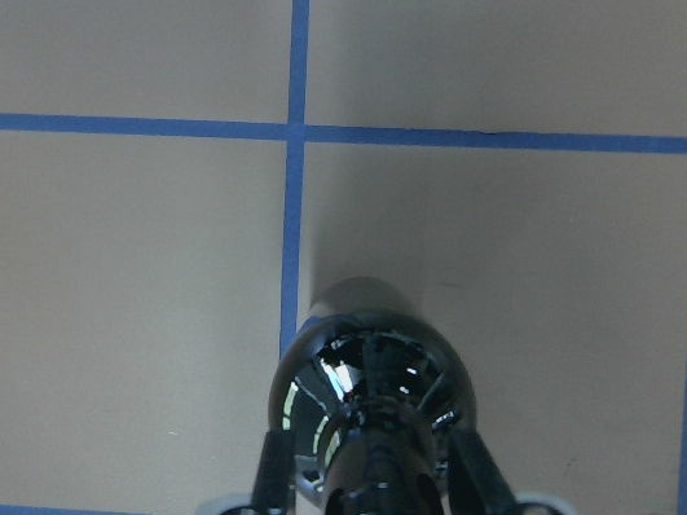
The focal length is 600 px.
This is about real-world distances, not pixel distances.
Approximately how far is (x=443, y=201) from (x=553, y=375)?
0.402 feet

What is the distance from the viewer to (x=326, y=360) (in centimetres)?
19.3

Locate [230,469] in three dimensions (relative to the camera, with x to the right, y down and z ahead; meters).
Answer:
(-0.068, 0.128, 0.363)

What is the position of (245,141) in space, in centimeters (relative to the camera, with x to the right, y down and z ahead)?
(-5.8, -6.8, 35.0)

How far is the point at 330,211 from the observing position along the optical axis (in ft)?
1.157

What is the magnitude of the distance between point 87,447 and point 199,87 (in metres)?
0.228

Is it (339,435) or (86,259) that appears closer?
(339,435)

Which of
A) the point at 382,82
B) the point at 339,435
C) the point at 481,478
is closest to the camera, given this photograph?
the point at 481,478

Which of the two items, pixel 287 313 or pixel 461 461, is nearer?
pixel 461 461

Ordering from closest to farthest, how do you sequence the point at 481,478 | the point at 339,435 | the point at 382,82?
the point at 481,478
the point at 339,435
the point at 382,82

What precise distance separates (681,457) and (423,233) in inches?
8.00

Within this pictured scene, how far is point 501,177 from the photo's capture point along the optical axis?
13.82 inches

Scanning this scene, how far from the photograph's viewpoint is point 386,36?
0.345 m

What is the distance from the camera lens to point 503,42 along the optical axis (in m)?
0.346

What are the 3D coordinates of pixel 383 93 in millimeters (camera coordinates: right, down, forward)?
(23, -95, 348)

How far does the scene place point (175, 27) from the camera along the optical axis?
345 mm

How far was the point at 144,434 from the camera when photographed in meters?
0.362

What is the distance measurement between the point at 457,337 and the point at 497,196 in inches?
3.40

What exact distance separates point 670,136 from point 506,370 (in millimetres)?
166

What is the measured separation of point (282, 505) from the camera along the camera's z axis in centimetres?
12.2

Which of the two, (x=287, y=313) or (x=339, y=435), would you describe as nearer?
(x=339, y=435)

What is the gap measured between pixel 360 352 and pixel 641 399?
0.245 meters

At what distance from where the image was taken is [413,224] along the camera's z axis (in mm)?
353
